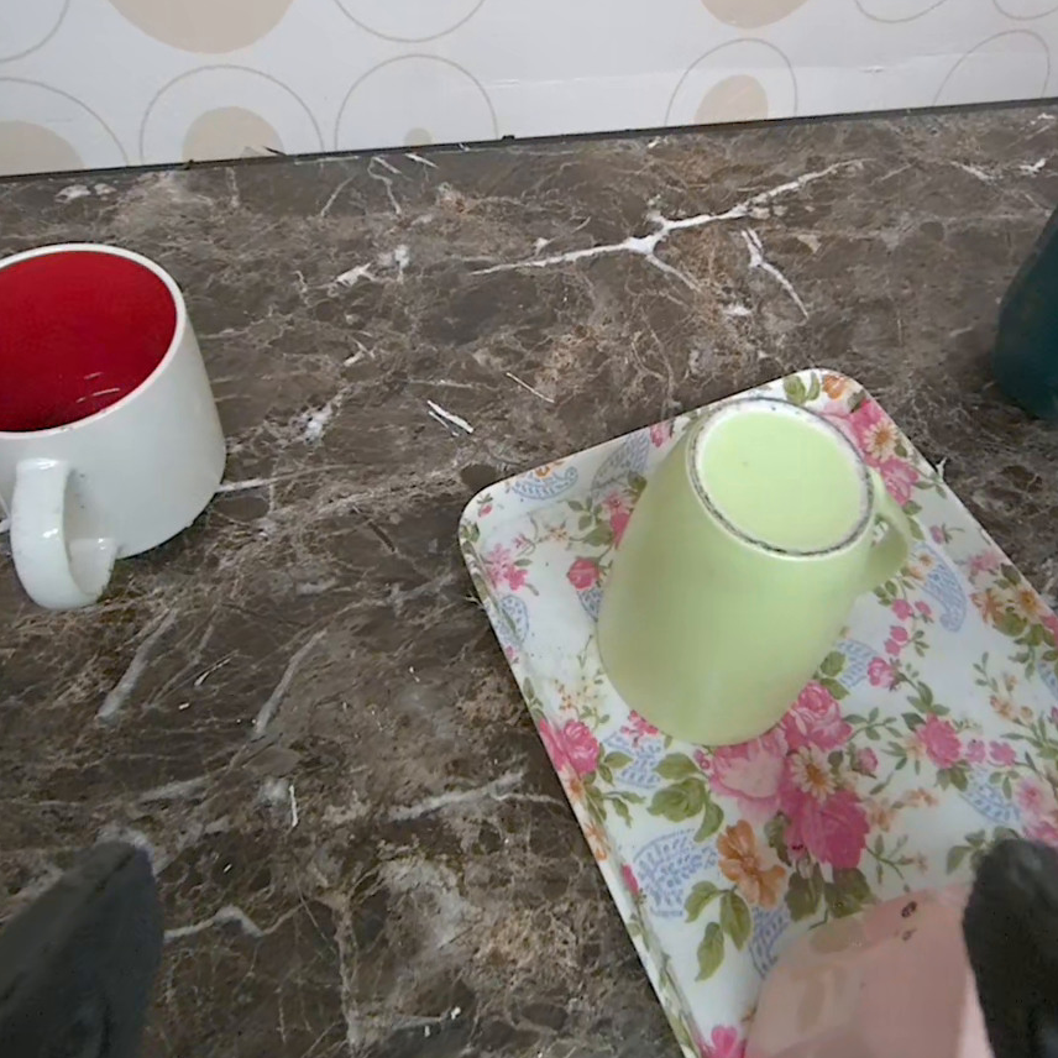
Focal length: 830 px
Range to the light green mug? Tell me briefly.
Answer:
About 0.239 meters.
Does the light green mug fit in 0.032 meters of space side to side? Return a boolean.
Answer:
false
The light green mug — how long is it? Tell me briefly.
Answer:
I'd say 0.118 meters.
